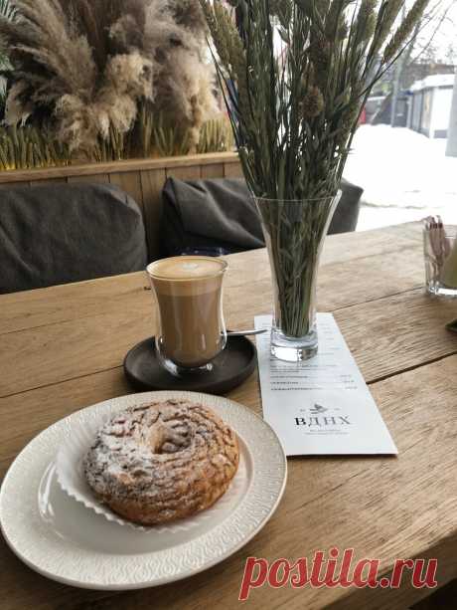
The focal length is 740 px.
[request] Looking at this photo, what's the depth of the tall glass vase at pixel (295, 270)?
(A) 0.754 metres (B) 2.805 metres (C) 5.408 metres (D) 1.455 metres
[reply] A
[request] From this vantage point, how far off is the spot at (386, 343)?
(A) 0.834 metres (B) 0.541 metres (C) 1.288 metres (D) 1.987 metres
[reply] A
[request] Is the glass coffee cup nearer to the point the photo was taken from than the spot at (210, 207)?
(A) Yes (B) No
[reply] A
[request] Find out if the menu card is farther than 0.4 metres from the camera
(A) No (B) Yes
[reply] B
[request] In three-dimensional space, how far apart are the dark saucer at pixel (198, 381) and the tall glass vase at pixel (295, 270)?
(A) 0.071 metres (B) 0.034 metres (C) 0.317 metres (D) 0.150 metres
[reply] D
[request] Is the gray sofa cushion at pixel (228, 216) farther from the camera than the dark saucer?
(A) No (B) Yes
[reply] B
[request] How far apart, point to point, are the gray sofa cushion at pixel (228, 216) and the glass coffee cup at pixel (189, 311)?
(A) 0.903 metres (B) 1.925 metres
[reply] A
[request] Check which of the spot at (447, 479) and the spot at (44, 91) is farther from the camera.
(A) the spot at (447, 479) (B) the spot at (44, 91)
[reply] B
